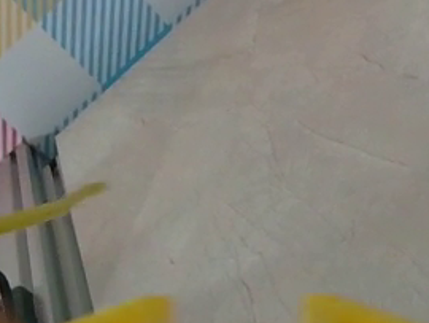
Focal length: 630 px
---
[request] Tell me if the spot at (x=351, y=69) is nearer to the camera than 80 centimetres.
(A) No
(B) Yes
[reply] (B)
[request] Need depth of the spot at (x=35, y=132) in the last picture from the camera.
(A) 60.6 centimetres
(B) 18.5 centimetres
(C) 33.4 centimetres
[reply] (A)
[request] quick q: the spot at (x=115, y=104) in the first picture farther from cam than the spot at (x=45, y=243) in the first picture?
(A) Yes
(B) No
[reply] (A)
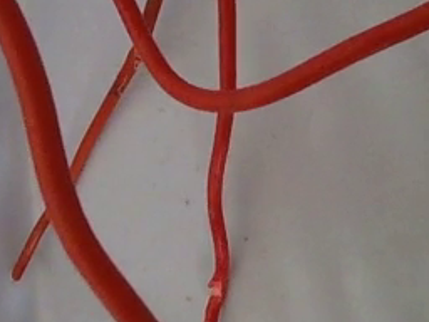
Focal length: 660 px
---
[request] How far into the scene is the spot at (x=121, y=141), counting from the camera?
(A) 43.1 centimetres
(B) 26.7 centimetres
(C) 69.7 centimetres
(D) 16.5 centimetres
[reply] (D)
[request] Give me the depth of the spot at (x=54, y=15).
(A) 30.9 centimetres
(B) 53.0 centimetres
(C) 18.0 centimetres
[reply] (C)
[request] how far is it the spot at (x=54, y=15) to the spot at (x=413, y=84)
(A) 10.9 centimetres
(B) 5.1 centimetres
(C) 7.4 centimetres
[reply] (A)
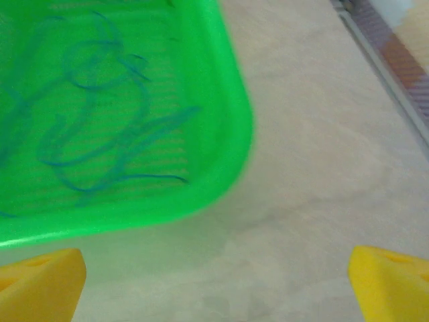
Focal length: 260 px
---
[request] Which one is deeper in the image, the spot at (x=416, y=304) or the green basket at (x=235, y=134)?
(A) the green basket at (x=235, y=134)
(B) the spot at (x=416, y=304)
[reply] (A)
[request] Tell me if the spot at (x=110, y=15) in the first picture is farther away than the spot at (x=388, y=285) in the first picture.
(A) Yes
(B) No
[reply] (A)
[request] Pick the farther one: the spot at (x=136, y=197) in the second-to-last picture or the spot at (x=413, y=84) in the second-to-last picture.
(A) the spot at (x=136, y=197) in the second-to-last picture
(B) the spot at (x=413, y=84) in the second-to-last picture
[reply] (A)
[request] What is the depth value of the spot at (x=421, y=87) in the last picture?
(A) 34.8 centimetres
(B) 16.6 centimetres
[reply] (A)
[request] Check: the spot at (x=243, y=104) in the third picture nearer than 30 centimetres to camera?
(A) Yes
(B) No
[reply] (A)
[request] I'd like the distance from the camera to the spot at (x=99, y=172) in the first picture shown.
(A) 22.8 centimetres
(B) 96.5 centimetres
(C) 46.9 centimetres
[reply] (C)
